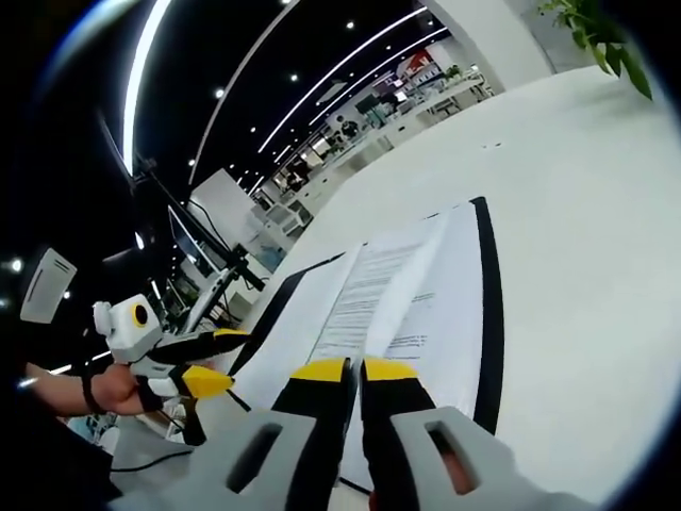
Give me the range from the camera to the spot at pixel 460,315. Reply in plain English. 154 millimetres.
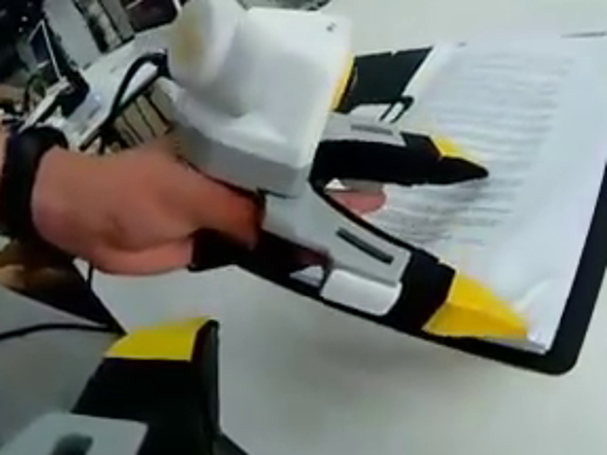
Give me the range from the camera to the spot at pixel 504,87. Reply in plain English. 334 millimetres.
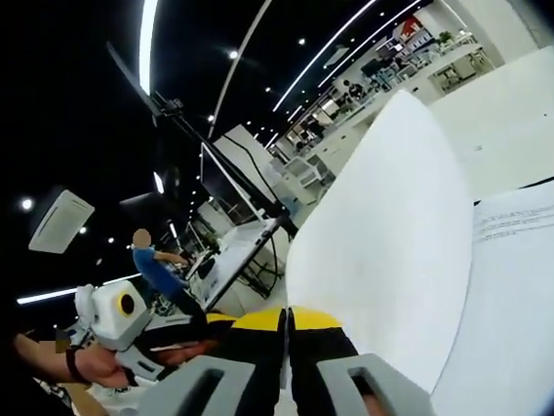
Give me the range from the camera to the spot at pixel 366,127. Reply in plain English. 2356 millimetres.
